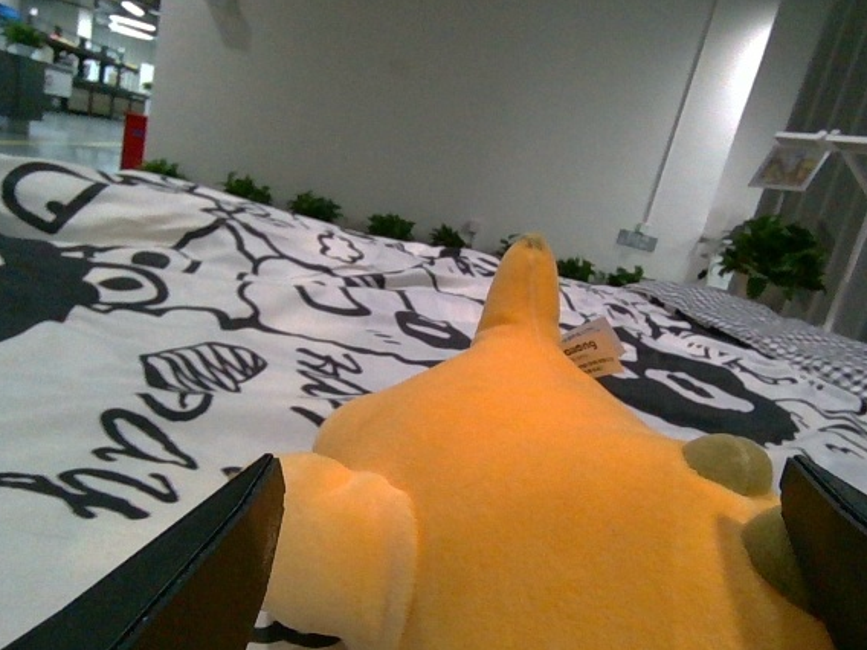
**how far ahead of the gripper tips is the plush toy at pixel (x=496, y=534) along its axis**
1.6 centimetres from the fingertips.

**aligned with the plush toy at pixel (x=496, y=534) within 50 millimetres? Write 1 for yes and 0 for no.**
1

